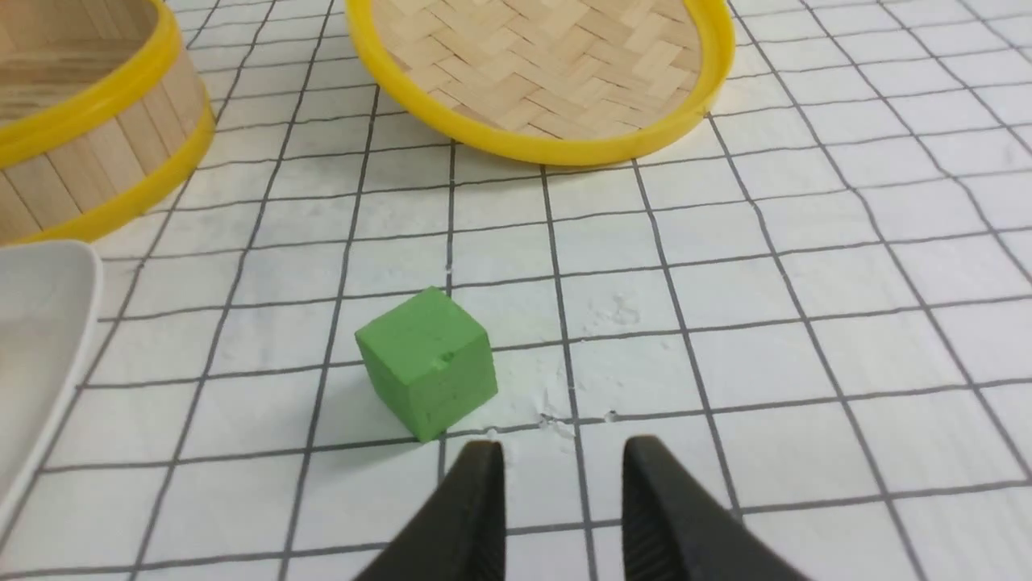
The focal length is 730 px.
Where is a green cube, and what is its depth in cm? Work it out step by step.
Pixel: (424, 345)
Edge pixels: (394, 308), (466, 413)
Span in pixels = √((466 - 394)² + (413 - 308)²) = 127 px
True span ≈ 4.6 cm
Distance = focal length · true span / span in pixels = 730 · 4.6 / 127 = 26.4 cm
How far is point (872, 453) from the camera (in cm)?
24.7
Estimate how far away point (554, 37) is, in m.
0.440
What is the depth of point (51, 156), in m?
0.333
